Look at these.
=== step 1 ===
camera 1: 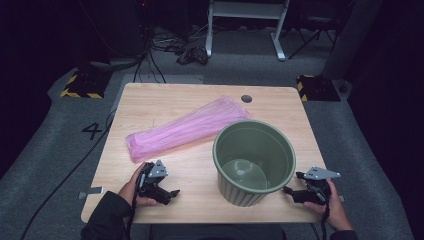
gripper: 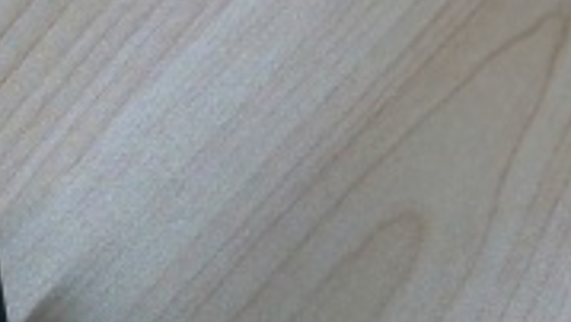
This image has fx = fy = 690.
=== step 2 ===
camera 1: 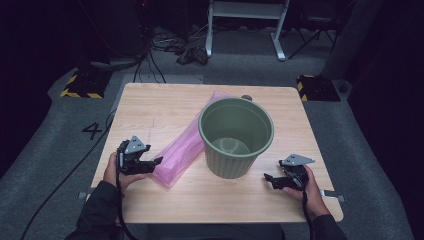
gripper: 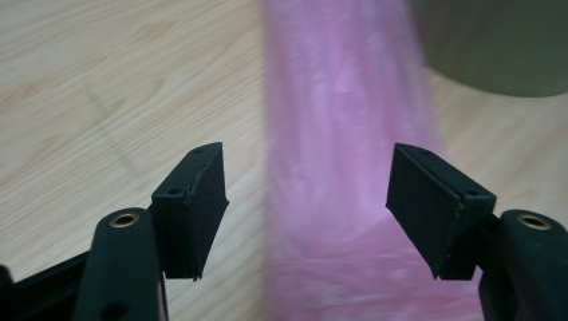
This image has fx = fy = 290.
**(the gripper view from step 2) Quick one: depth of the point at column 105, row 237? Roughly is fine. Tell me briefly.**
Somewhere near 6 cm.

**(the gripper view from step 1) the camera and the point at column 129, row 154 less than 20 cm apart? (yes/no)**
Yes

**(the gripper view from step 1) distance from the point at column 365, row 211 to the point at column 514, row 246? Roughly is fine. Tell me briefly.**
Approximately 2 cm.

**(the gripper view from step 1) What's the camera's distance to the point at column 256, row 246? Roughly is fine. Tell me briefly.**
That's 10 cm.

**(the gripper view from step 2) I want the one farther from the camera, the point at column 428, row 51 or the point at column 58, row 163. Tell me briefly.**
Probably the point at column 428, row 51.

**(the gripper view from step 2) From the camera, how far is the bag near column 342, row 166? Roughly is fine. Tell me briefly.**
The camera is 18 cm from the bag near column 342, row 166.

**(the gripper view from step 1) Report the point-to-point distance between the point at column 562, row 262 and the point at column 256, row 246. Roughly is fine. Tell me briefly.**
Just about 5 cm.

